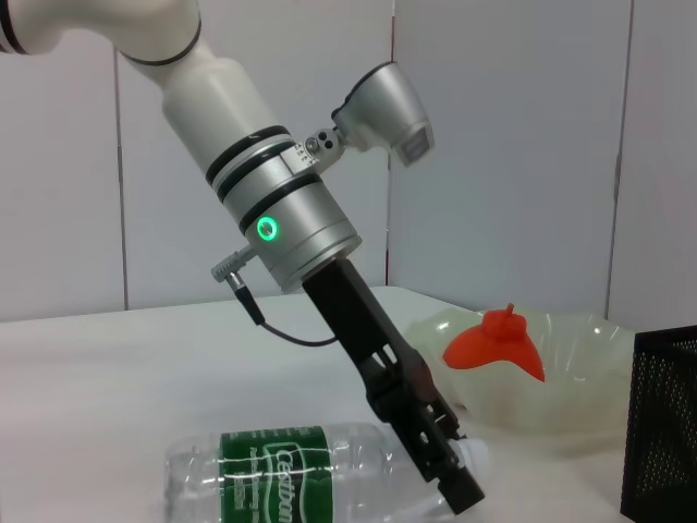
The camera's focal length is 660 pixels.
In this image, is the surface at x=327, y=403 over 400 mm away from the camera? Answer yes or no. Yes
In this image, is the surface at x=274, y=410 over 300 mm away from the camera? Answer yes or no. Yes
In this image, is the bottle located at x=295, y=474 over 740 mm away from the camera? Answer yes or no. No
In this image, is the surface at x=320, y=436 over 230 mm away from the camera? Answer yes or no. Yes
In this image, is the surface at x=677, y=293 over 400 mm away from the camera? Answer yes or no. Yes
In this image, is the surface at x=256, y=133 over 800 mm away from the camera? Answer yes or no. No
